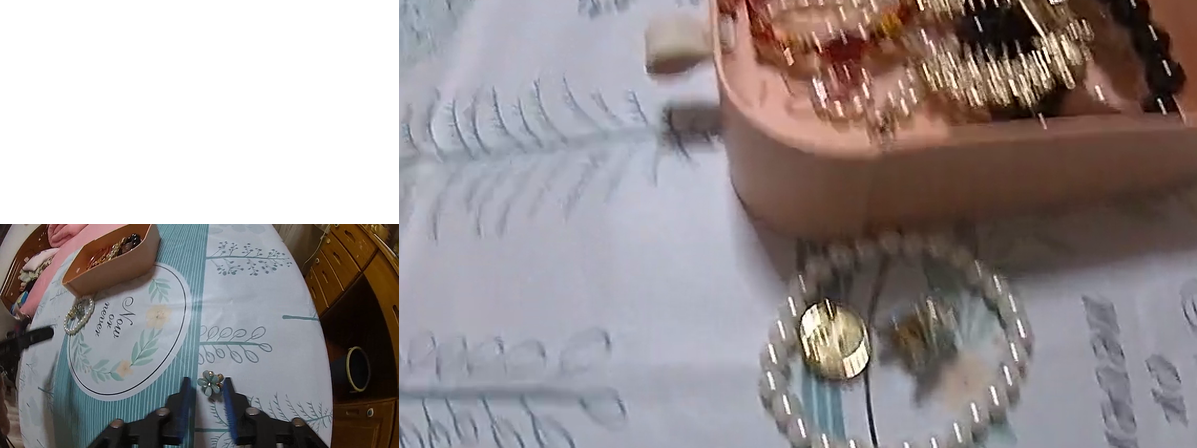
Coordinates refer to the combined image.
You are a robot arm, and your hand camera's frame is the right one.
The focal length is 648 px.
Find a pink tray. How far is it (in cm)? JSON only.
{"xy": [1172, 9], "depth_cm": 21.8}
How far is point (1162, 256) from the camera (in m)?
0.21
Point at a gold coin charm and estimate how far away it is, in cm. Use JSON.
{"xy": [834, 339], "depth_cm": 17.9}
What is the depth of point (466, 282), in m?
0.17
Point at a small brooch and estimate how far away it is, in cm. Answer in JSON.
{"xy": [920, 337], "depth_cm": 18.4}
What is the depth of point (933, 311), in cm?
18.8
